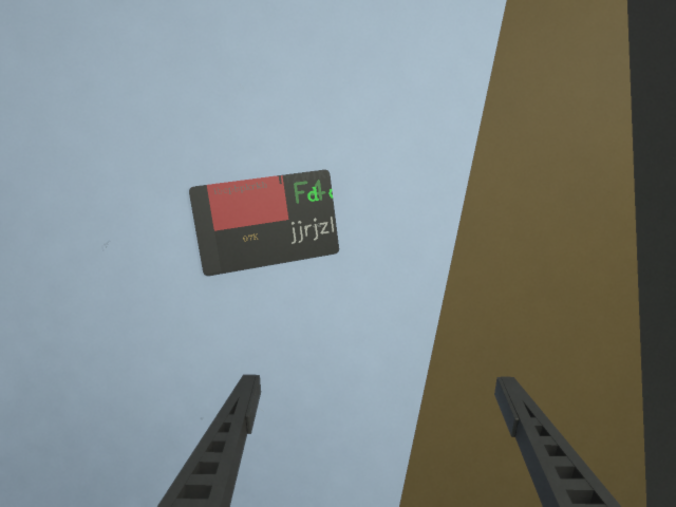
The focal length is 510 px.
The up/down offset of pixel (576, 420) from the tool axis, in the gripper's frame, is 0.184 m down.
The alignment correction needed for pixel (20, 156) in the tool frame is 0.183 m left and 0.039 m up.
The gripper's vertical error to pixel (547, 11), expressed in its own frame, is 0.112 m up.
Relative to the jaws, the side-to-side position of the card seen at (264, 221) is 0.060 m left.
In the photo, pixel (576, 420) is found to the right of the gripper.
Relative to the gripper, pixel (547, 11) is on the right.
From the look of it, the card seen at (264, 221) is 0.310 m from the camera.
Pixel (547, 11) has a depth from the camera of 0.346 m.
